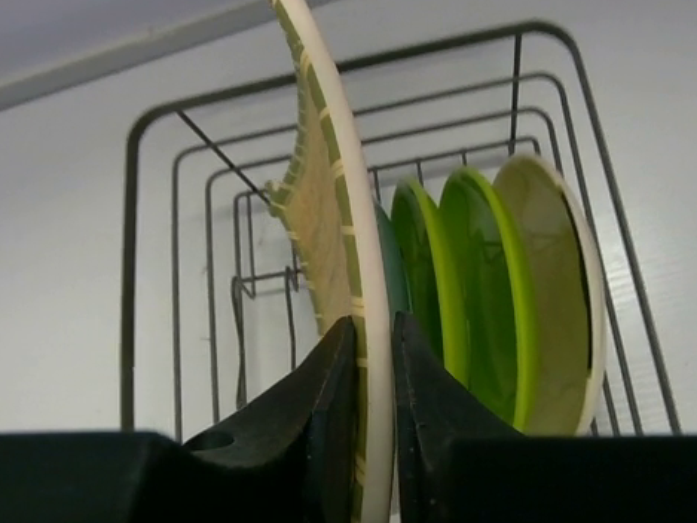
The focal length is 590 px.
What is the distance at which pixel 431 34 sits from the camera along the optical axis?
0.427 m

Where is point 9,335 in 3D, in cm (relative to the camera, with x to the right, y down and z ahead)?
(-25.0, 5.4, 45.5)

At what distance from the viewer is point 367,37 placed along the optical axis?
0.442m

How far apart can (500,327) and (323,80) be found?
134 millimetres

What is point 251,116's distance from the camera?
17.74 inches

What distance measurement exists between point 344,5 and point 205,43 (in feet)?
0.387

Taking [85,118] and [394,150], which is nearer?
[394,150]

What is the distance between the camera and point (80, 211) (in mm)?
468

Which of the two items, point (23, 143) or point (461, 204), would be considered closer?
point (461, 204)

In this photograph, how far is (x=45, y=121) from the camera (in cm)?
50.3

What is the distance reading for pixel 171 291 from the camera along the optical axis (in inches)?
16.87

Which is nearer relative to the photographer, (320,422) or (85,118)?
(320,422)

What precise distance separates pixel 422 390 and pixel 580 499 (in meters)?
0.063

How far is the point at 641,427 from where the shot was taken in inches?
12.83

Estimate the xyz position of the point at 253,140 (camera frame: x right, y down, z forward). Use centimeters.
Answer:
(-7.0, -9.1, 44.5)

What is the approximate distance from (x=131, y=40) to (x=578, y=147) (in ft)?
1.247

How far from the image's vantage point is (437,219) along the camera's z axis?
254 mm
